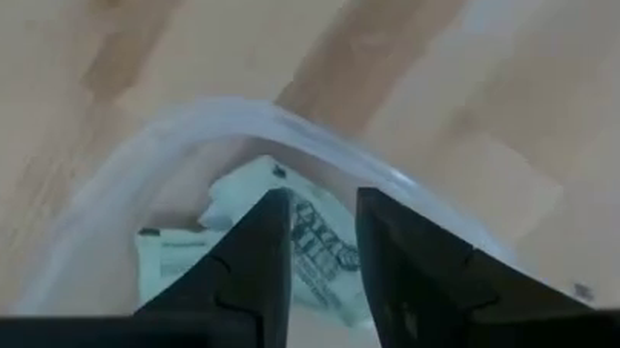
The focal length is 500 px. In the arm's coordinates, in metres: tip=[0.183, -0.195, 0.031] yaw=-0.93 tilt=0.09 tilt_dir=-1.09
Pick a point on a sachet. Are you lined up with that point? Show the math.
Sachet: pixel (306, 218)
Where the gripper would land: (297, 140)
Gap right in the picture ≈ 0.002 m
Gap up in the picture ≈ -0.020 m
Picture right, in the arm's axes = (cos(yaw), sin(yaw)) = (cos(-0.93), sin(-0.93)) = (0.598, -0.802)
Picture up, in the arm's axes = (-sin(yaw), cos(yaw)) = (0.802, 0.598)
Move = gap right × picture right + gap up × picture up = 0.002 × (0.598, -0.802) + (-0.020) × (0.802, 0.598) = (-0.015, -0.014) m
New position = tip + move = (0.183, -0.195) + (-0.015, -0.014) = (0.168, -0.209) m
Length of the move = √((-0.015)² + (-0.014)²) = 0.021 m
Lined up (within 0.02 m)? 0.021 ≥ 0.02, so no
